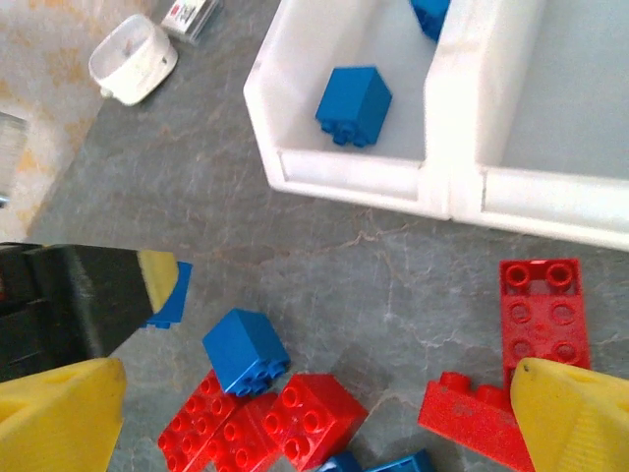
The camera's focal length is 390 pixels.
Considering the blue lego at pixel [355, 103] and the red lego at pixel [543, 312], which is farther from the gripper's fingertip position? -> The blue lego.
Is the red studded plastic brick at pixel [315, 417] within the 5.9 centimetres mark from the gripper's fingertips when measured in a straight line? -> No.
